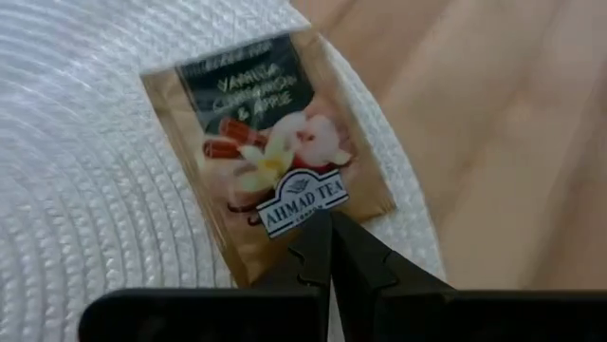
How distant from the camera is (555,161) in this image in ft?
0.454

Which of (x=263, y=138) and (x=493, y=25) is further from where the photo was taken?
(x=493, y=25)

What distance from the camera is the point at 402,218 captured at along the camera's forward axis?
0.114 m

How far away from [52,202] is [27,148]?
0.022 metres

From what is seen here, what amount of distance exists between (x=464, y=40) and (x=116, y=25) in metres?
0.157

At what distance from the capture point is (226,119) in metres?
0.108

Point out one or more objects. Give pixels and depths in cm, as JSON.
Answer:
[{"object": "mat", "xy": [86, 191], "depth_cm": 10.4}]

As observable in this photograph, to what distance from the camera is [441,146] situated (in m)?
0.131

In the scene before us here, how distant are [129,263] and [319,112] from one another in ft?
0.273

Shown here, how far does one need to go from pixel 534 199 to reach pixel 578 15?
118 mm

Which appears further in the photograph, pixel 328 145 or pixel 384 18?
pixel 384 18

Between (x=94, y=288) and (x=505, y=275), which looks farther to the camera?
(x=505, y=275)

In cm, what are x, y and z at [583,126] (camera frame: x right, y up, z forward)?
(13.5, 2.3, 14.7)

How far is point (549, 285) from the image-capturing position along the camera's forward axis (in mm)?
121

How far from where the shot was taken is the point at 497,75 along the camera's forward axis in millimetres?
147

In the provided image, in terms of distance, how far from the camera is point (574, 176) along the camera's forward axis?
0.138 metres

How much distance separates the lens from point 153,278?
0.099 metres

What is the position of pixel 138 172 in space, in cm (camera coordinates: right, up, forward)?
(-5.9, 0.0, 10.8)
